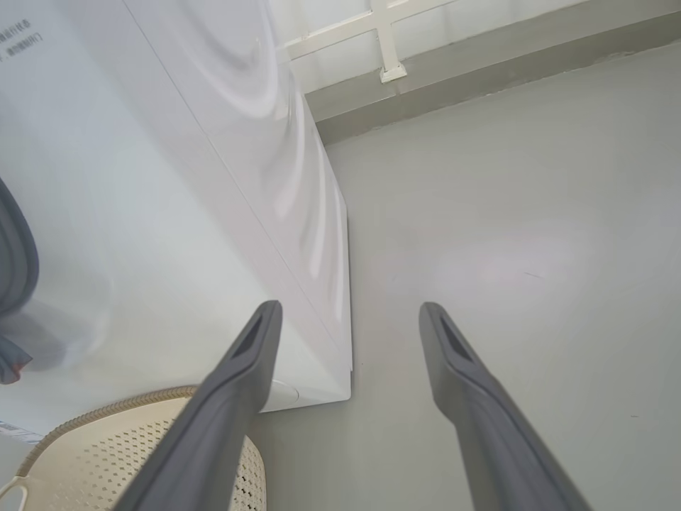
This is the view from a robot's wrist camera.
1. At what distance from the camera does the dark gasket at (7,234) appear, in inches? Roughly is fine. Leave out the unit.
11
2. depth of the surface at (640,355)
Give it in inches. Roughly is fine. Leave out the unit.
16
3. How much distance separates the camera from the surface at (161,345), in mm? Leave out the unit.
344
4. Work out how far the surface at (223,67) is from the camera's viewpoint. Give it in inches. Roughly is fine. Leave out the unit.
12
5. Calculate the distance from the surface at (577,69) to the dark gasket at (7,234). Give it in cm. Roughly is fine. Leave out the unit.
115
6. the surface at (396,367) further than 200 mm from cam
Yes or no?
yes
